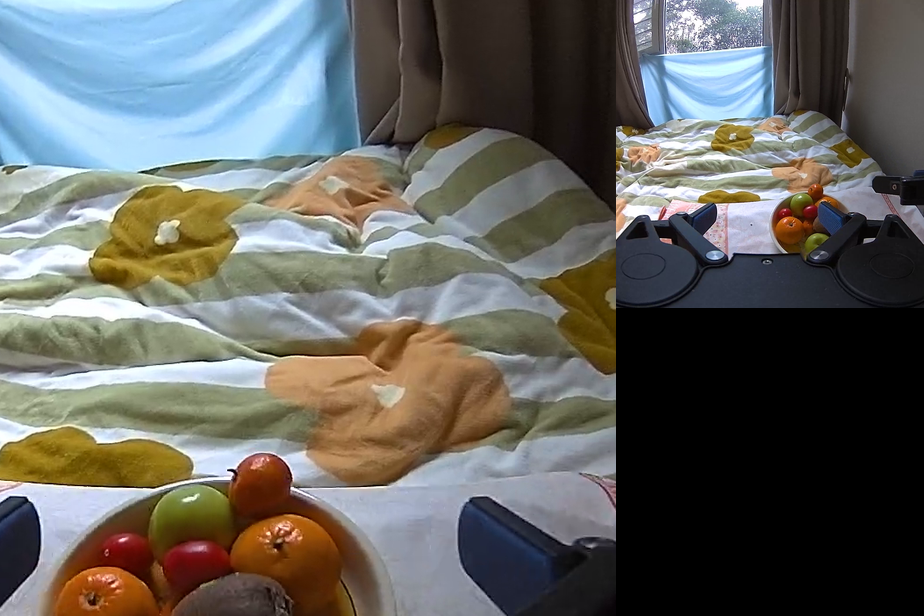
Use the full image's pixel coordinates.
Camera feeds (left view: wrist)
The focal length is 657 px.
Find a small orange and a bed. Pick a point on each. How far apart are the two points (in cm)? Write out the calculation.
Small orange: at (262, 485), depth ≈ 36.4 cm
Bed: at (200, 328), depth ≈ 88.2 cm
Gap across the image ≈ 12.5 cm
Depth gap = 88.2 − 36.4 = 51.8 cm
Distance = √(gap across the image² + depth gap²) = √(12.5² + 51.8²) = 53.3 cm
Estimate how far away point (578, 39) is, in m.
1.089
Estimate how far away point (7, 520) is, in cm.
11.4
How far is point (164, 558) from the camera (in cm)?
34.0
